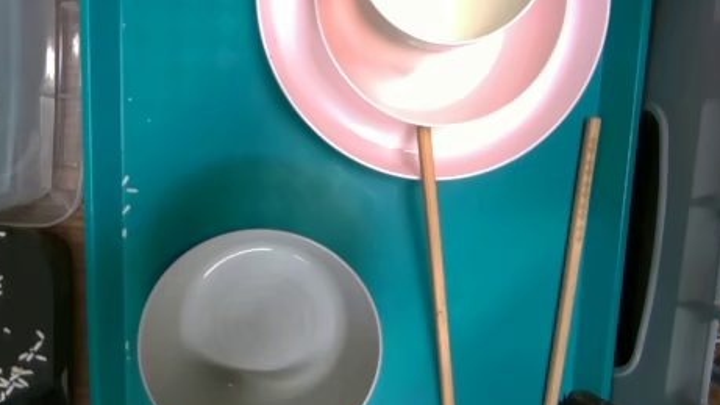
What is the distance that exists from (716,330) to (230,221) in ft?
0.83

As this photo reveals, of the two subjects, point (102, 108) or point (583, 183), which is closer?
point (102, 108)

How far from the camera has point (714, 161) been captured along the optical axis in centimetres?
26.5

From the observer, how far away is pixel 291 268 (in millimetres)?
284

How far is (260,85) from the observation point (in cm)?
27.9

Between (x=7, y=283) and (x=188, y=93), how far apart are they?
14.8cm

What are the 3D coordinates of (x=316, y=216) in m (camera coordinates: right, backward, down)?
(-0.025, -0.289, 0.008)

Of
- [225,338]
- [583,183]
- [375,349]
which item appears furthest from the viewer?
[583,183]

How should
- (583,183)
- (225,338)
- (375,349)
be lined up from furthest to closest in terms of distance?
1. (583,183)
2. (225,338)
3. (375,349)

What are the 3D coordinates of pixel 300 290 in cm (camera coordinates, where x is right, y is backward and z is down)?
(-3.4, -28.7, 5.0)

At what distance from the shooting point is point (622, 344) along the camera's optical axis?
1.014 ft

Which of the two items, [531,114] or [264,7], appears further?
[531,114]

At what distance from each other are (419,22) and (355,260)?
0.14 metres

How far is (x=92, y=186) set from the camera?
255 mm

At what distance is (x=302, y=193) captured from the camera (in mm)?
287

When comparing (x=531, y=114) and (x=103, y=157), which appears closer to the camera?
(x=103, y=157)

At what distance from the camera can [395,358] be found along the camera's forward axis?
0.30m

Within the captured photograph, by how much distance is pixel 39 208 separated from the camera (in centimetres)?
26.3

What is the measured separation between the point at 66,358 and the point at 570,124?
0.32 m

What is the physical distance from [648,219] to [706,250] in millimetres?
36

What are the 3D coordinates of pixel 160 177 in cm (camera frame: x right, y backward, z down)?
(-11.1, -27.4, -1.4)

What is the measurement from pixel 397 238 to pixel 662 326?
149 mm

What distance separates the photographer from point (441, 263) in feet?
0.91
